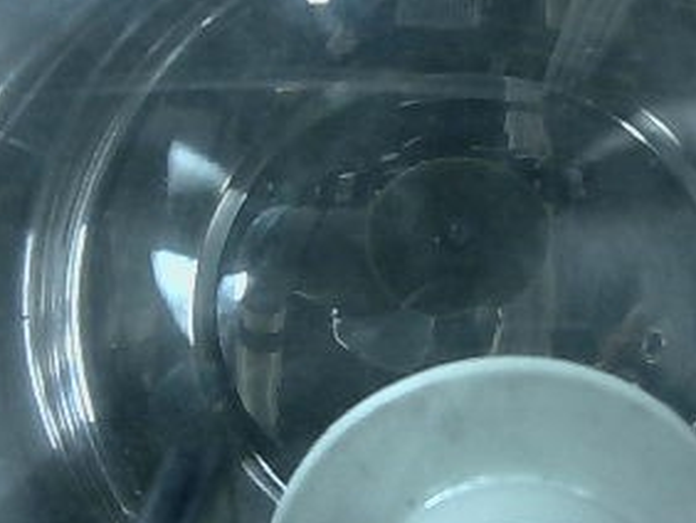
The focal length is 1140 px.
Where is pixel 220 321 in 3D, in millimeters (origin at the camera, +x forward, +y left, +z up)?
(272, 30, -14)

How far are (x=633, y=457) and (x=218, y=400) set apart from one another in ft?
0.521

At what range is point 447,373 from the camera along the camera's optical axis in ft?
0.428

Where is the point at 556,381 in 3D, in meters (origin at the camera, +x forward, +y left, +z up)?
(0.129, -0.024, -0.014)

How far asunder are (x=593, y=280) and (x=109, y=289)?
0.362 ft

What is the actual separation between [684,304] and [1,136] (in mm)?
156

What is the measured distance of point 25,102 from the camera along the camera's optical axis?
0.198 meters

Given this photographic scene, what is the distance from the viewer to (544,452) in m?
0.126

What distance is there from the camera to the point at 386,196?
26.7cm

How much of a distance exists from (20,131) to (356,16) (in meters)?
0.070

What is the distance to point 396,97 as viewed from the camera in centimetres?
25.3

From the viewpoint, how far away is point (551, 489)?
0.122 metres

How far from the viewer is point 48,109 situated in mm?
204

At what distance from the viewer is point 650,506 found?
0.126m

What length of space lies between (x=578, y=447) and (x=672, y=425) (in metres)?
0.014

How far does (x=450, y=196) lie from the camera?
0.267 meters

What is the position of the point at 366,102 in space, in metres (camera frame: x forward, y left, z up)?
(0.252, -0.004, 0.035)
